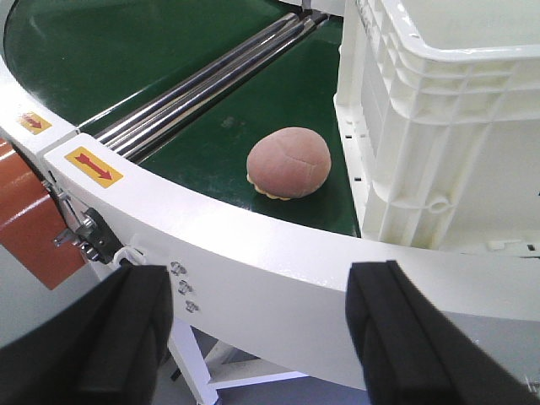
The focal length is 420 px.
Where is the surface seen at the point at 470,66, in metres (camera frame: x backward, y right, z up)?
(-0.254, 0.128, 0.071)

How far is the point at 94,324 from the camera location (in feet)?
0.274

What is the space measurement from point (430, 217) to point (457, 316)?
0.084m

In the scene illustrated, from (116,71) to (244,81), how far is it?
0.714 ft

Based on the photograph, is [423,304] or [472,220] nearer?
[423,304]

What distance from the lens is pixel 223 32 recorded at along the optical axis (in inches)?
30.45

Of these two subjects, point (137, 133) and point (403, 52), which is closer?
point (403, 52)

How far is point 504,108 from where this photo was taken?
28.1 centimetres

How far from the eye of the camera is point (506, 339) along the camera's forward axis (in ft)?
1.157

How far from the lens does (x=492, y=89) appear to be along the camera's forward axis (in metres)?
0.267

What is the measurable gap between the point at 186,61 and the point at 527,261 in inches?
22.51

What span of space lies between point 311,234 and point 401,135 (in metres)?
0.135

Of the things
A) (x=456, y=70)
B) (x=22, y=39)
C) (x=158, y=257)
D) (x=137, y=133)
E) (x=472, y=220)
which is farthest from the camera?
(x=22, y=39)

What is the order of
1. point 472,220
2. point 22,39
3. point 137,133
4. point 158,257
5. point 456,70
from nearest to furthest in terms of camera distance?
point 456,70 → point 472,220 → point 158,257 → point 137,133 → point 22,39

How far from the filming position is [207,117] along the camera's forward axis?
1.977 ft

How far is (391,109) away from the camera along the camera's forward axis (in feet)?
1.005

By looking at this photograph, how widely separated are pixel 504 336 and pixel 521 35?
36.1cm

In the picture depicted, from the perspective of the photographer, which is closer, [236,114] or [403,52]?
[403,52]

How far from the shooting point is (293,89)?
64.4cm

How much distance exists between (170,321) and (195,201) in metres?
0.326

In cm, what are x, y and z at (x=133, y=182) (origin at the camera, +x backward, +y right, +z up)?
(-46.4, -14.1, 0.1)

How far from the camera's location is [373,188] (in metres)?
0.371

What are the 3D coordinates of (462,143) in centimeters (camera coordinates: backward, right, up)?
(-30.6, 14.9, 3.0)
